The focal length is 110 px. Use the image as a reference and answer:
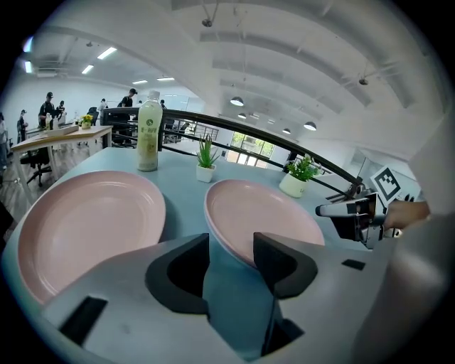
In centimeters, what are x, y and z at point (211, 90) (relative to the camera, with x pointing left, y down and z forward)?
(82.8, -413.4, 404.5)

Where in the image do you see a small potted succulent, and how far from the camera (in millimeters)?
(207, 163), 294 millimeters

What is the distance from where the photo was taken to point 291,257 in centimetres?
5.1

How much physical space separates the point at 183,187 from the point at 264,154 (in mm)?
6412

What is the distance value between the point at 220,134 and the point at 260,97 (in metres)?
3.126

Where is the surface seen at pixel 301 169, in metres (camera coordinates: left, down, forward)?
(-0.300, -0.049, 0.396)

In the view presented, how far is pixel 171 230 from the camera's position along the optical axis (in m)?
0.144

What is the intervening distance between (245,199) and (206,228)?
12.5cm

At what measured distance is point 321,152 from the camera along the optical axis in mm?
4149

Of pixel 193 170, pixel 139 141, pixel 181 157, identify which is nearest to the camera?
pixel 139 141

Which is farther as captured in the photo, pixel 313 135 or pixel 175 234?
pixel 313 135

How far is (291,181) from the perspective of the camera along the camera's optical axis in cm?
41.3

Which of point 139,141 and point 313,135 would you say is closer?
point 139,141

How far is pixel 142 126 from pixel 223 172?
12.09 inches

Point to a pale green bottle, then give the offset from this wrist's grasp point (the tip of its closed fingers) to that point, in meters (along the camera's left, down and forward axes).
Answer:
(149, 135), offset (0.212, -0.169, 0.116)

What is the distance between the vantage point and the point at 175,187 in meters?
0.242

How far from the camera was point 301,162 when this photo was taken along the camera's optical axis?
40.1cm

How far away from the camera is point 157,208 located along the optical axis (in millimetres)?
141

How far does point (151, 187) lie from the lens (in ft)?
0.549
